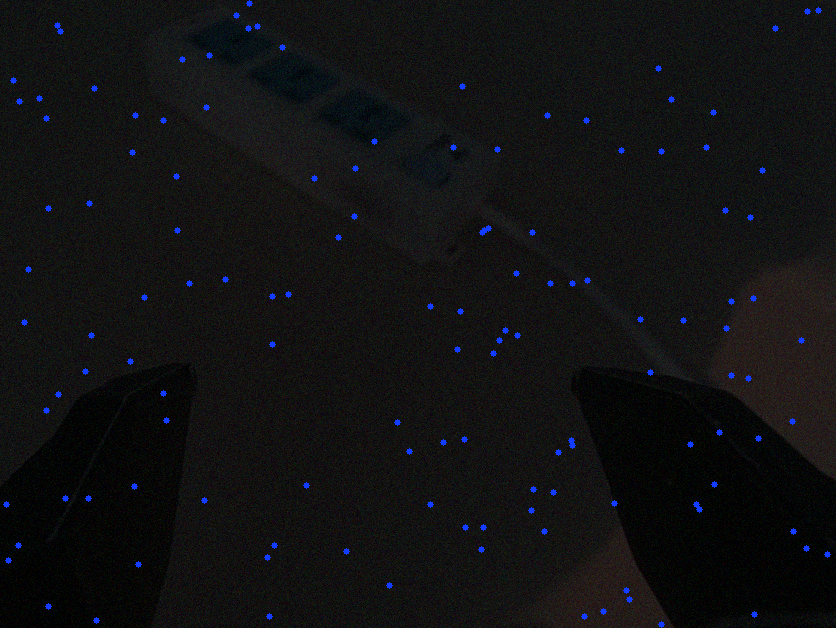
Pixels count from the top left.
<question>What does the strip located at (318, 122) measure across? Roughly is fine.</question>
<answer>6 cm</answer>
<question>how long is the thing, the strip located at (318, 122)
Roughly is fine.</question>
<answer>18 cm</answer>
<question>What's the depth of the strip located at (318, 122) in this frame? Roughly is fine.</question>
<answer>28 cm</answer>
